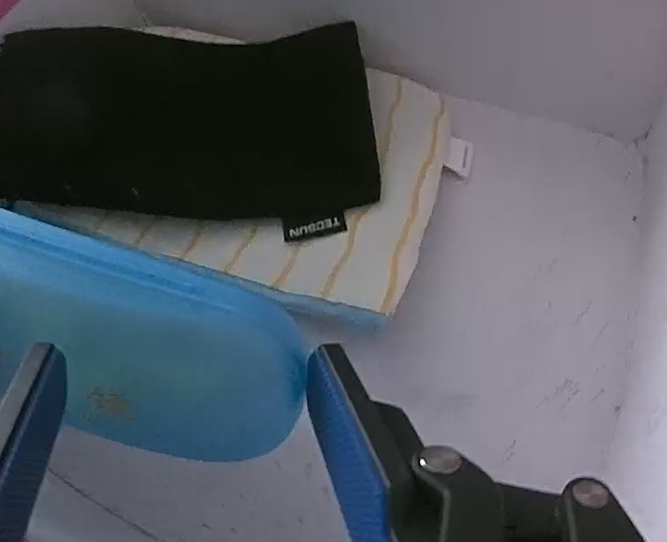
The direct distance between the black pouch at pixel (178, 125) and point (607, 395) works out to 205 mm.
In this image, the depth of point (344, 392) is roughly 102 mm.
Comparing point (607, 395) with the black pouch at pixel (178, 125), the object at greater depth is the black pouch at pixel (178, 125).
The depth at point (546, 388) is 187 mm.
